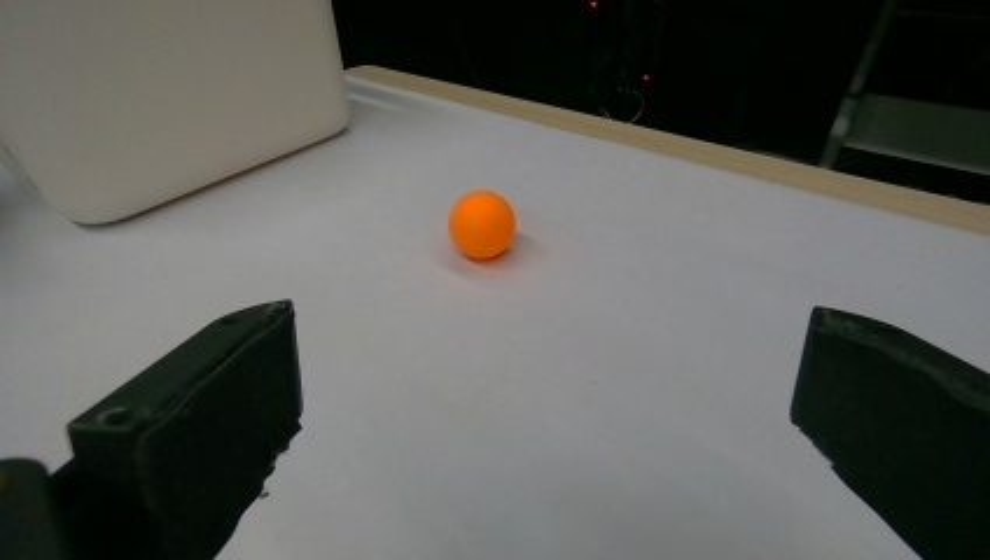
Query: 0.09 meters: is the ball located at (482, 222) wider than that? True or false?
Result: False
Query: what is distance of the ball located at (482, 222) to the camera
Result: ~11.3 inches
